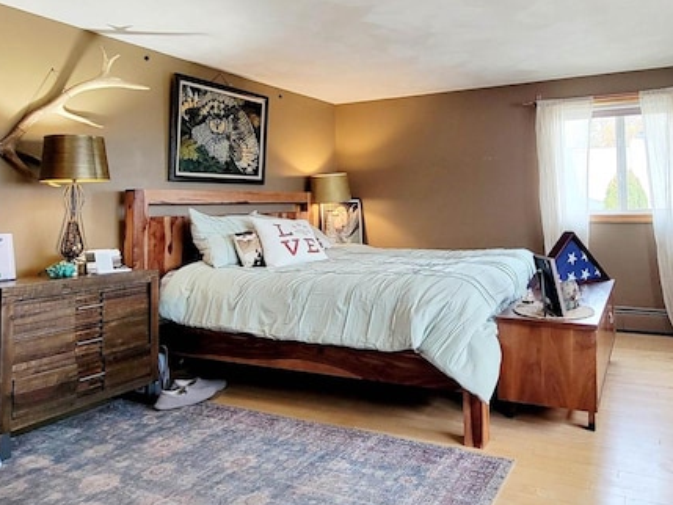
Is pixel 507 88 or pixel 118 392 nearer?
pixel 118 392

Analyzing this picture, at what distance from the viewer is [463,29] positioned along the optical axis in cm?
356

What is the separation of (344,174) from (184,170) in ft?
6.34

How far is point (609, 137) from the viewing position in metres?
4.91

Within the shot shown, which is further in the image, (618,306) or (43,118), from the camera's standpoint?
(618,306)

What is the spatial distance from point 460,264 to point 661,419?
4.34 feet

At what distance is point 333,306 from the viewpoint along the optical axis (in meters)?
2.90

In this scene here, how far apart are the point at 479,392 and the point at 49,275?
2.29 metres

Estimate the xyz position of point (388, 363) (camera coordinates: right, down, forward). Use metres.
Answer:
(0.26, 0.56, 2.80)

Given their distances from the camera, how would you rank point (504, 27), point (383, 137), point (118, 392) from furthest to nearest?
point (383, 137)
point (504, 27)
point (118, 392)

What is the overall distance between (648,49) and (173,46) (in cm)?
346

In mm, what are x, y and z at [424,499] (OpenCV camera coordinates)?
(328, 922, 2058)

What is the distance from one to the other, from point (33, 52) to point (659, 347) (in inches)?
189

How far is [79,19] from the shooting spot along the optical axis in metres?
3.25

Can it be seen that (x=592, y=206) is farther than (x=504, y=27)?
Yes

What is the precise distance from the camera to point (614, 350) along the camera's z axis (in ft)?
14.0

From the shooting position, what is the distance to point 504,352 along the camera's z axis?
110 inches

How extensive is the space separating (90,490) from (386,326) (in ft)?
4.74

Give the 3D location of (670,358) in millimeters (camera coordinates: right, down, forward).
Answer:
(2411, 763, 3976)

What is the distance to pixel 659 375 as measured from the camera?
357 centimetres

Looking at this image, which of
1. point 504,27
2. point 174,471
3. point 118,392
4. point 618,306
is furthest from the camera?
point 618,306

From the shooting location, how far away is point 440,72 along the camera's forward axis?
15.5ft

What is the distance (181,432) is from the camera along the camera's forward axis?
274cm
